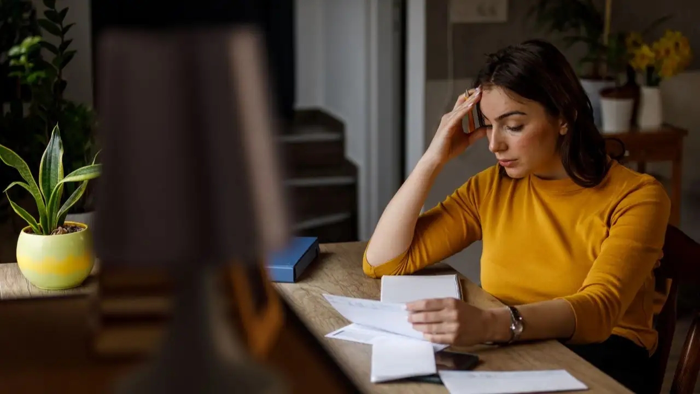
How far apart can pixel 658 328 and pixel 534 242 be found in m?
0.26

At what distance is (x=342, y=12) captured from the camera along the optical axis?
4.73m

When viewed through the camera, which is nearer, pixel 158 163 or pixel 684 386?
pixel 158 163

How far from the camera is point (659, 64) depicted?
10.5 feet

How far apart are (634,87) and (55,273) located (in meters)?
2.42

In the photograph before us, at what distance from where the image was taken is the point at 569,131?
5.09ft

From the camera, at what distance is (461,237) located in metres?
1.67

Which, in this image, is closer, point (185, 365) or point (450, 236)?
point (185, 365)

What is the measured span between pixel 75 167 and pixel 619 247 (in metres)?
2.03

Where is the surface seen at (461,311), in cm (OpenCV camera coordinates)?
(15, 16, 117)

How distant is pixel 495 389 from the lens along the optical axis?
104 cm

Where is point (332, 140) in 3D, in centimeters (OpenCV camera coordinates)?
(-10, -31, 479)

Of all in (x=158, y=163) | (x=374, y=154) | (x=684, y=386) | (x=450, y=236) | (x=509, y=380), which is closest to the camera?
(x=158, y=163)

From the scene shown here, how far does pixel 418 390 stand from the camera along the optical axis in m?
1.05

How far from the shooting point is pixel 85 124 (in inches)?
115

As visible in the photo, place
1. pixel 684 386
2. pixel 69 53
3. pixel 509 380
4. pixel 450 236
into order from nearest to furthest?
pixel 509 380
pixel 684 386
pixel 450 236
pixel 69 53

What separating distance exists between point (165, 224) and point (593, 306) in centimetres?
110

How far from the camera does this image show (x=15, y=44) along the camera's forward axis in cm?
340

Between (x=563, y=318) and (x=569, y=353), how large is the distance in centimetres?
7

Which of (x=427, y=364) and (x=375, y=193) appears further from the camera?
(x=375, y=193)

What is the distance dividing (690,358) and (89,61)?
2773 millimetres

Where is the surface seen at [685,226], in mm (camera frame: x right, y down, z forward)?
(1451, 127, 3688)

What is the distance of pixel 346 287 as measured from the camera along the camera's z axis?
1.53m
